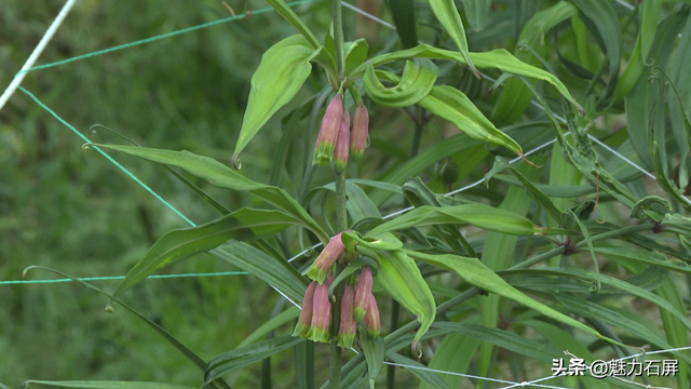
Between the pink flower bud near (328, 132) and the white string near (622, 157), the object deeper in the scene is the white string.
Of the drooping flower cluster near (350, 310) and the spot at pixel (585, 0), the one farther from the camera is the spot at pixel (585, 0).
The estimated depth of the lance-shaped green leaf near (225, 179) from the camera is 47.5 centimetres.
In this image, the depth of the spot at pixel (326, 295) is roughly 47.9 centimetres.
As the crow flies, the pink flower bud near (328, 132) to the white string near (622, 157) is 24.2 centimetres.
